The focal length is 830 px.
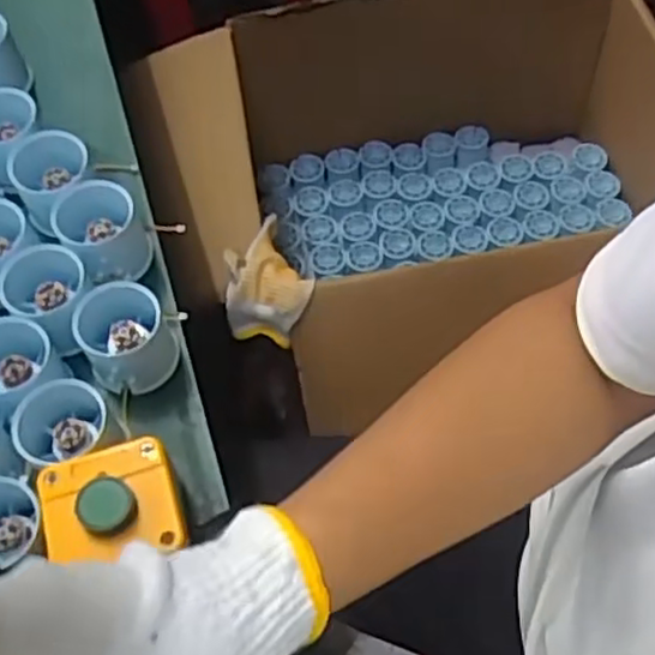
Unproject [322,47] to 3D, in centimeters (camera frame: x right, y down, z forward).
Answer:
(-0.7, -41.2, 122.5)

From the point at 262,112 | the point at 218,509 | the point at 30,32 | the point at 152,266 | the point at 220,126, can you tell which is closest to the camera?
the point at 218,509

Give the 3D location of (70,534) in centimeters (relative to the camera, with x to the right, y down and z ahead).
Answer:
(-13.2, 10.6, 43.4)

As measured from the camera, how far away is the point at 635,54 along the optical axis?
4.357 ft

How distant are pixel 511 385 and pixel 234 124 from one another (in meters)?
0.887

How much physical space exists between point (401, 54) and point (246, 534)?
1.068 meters

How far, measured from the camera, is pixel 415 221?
1341mm

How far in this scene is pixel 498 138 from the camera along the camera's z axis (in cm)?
146.6

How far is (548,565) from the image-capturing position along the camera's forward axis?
1.790ft

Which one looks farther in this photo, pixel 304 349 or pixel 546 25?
pixel 546 25

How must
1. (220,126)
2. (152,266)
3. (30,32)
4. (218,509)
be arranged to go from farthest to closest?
(220,126) → (30,32) → (152,266) → (218,509)

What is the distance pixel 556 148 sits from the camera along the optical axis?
4.630ft

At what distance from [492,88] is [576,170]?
0.197 metres

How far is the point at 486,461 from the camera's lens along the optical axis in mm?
400

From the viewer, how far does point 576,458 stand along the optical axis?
42.2 centimetres

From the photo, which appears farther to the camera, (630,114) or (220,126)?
(630,114)

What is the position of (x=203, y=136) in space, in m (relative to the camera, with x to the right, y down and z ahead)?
(-0.174, -0.271, 1.188)

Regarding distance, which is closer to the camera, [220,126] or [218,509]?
[218,509]

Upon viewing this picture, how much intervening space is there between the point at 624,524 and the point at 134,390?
0.305m

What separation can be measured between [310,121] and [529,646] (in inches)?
39.07

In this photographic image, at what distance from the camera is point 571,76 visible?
1.362m

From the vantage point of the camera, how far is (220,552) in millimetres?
328

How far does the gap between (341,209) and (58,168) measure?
31.80 inches
